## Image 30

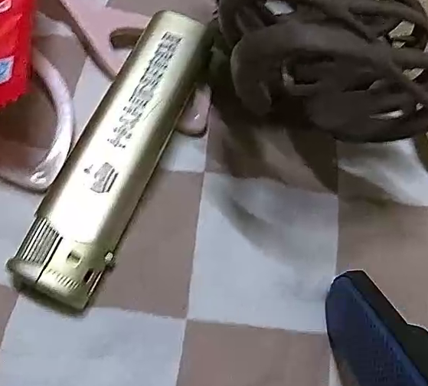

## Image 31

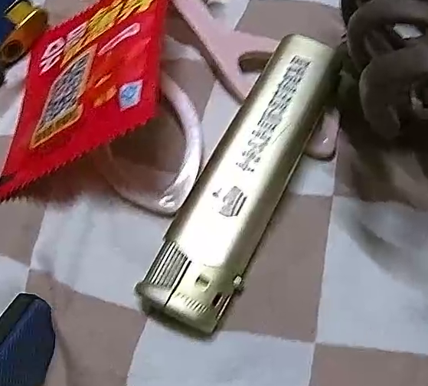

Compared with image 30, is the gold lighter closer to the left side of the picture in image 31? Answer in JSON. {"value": "no"}
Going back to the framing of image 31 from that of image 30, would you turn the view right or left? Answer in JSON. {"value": "left"}
